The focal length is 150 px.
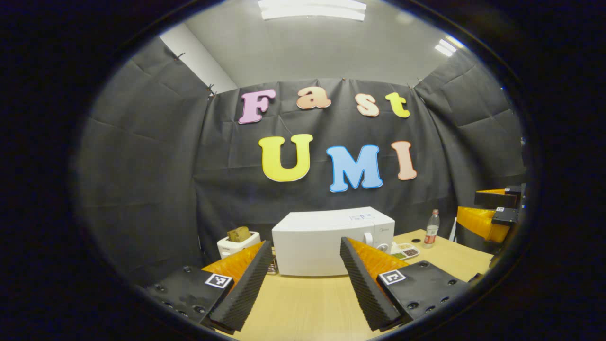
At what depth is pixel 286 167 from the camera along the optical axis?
97.5 centimetres

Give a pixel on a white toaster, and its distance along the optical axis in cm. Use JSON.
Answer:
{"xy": [235, 246], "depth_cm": 49.5}

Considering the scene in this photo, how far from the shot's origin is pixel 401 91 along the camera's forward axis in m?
0.997

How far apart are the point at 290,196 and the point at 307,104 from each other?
2.576ft

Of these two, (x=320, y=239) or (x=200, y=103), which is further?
(x=200, y=103)

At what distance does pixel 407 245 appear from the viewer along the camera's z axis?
0.578 m

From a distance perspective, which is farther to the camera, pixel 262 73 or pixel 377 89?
pixel 262 73

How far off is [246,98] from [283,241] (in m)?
1.218

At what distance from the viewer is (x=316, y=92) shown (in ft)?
3.454

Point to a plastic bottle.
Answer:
(431, 230)

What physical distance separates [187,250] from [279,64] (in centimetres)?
289.3

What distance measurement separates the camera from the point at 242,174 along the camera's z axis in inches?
37.16

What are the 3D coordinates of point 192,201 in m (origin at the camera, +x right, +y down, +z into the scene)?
(-0.775, 0.219, 0.831)

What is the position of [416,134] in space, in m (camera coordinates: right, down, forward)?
(0.925, -0.369, 0.948)

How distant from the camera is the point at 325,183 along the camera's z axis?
37.69 inches

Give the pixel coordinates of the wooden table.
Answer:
(303,308)

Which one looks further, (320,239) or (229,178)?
(229,178)

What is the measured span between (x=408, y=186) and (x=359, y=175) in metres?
0.393

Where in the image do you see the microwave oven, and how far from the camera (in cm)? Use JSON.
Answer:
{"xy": [326, 241], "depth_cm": 46.5}

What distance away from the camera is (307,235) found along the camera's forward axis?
0.473 meters

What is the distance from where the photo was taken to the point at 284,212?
3.023 ft
